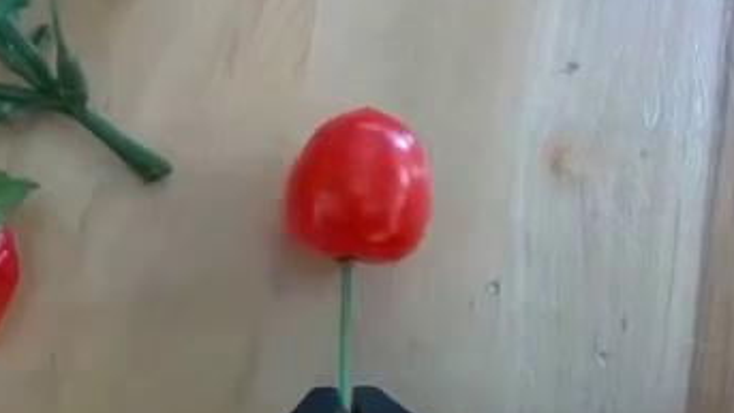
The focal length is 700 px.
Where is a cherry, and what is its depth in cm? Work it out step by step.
Location: (358, 185)
Edges: (352, 258), (370, 107)
Apparent size = sqrt((370 - 352)**2 + (258 - 107)**2) = 152 px
Real size ~ 2.5 cm
Depth = focal length * real size / apparent size = 700 * 2.5 / 152 = 11.5 cm
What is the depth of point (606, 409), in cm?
13.4
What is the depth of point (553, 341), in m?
0.133
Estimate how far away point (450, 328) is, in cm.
12.9
